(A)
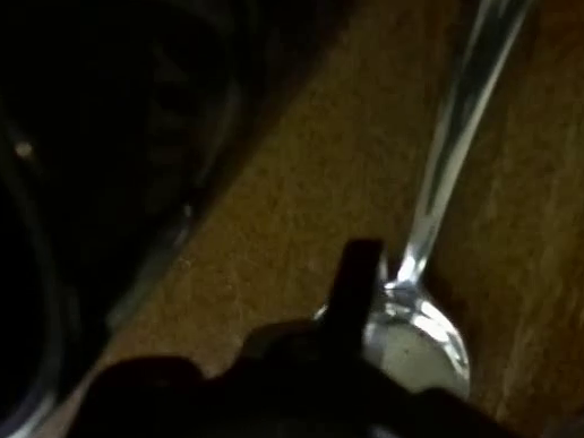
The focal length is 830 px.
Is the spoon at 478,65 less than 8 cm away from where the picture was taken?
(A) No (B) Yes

(A) No

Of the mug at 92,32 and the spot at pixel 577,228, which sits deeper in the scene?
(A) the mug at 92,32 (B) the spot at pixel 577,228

(B) the spot at pixel 577,228

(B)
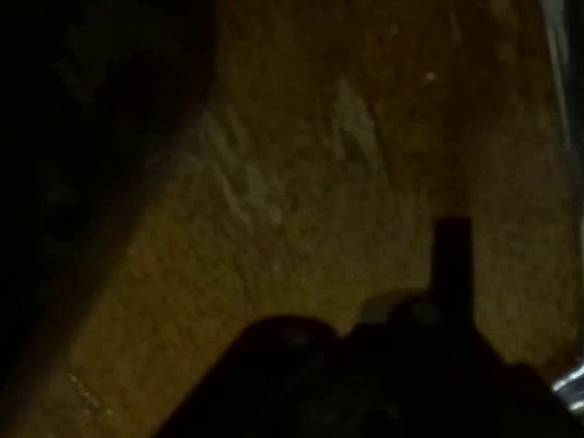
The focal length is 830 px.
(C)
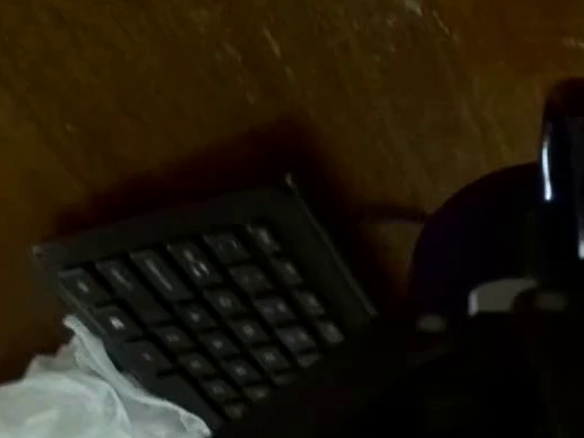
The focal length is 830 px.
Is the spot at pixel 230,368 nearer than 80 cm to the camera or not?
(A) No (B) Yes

(B) Yes

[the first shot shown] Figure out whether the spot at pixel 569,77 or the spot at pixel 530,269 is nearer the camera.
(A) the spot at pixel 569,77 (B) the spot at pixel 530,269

(A) the spot at pixel 569,77

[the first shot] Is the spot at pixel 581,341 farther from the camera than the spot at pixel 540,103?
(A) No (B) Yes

(B) Yes

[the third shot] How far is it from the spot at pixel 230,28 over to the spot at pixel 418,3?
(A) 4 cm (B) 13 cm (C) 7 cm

(C) 7 cm

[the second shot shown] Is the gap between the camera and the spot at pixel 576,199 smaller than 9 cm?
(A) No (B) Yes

(A) No

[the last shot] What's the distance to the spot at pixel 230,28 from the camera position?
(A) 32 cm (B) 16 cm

(A) 32 cm

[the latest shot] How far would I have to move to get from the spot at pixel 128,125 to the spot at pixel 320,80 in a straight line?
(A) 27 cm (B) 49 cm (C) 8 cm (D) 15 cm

(C) 8 cm

